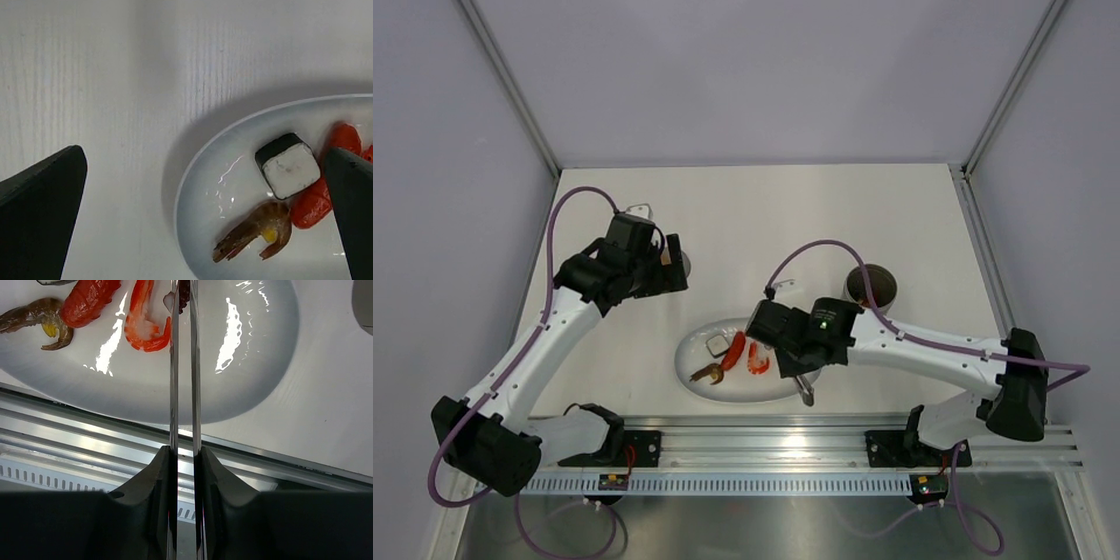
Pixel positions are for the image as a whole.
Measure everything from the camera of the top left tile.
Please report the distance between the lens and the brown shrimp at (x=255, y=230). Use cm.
Roughly 34.3 centimeters.
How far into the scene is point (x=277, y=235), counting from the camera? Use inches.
Roughly 13.9 inches.
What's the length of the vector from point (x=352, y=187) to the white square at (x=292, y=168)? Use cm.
Roughly 19.9 centimeters.
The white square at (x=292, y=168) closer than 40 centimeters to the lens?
Yep.
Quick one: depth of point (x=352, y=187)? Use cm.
Roughly 12.3 centimeters.
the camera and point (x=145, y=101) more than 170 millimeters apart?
Yep.
